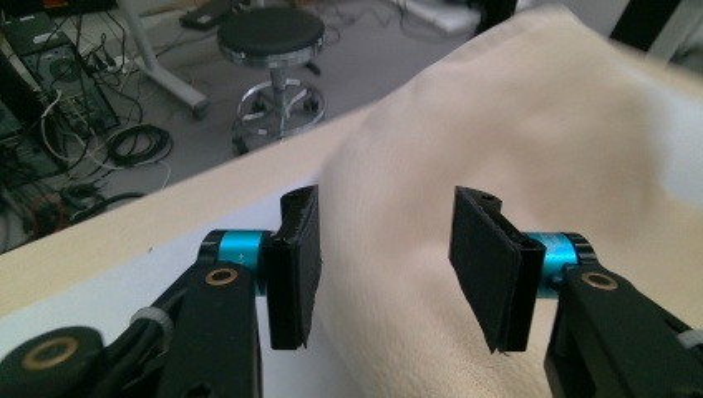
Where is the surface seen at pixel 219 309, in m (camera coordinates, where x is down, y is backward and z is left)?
(0.019, -0.061, 0.023)

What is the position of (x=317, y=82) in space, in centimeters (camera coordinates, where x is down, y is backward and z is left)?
(-53.3, -163.9, 15.6)

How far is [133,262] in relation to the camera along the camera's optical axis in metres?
0.28

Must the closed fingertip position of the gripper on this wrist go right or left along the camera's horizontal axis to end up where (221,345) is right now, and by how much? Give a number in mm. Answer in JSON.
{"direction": "left", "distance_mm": 29}

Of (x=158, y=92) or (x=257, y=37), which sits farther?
(x=158, y=92)

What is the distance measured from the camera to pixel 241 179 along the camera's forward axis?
1.157ft

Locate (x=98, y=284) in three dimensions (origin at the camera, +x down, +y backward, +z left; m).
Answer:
(0.063, -0.266, 0.188)

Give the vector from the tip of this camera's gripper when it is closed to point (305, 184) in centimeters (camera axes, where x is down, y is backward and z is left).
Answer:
(-2.1, -22.3, 5.2)

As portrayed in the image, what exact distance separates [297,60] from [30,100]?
2.919 ft

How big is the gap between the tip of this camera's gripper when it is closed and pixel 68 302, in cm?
26.5

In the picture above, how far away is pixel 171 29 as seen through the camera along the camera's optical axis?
194.9 cm

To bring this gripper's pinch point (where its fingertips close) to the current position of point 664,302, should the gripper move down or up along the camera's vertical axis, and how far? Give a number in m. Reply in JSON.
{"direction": "down", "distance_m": 0.069}

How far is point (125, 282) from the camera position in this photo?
0.27 m

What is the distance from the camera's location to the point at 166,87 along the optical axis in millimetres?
1503

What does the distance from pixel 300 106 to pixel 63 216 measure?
34.17 inches

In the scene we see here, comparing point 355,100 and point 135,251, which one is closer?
point 135,251

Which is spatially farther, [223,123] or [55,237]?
[223,123]

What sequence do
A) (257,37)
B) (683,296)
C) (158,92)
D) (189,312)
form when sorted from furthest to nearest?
(158,92), (257,37), (683,296), (189,312)

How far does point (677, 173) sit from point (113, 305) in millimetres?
512

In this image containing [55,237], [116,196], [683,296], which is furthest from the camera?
[116,196]

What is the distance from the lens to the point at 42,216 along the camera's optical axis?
111.2cm

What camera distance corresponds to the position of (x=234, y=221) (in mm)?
307

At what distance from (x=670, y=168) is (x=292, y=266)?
43.8 cm

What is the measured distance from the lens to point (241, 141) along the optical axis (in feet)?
4.35

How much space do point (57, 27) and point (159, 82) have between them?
38.3cm

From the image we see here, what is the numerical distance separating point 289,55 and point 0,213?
102.7cm

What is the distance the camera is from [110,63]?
5.323ft
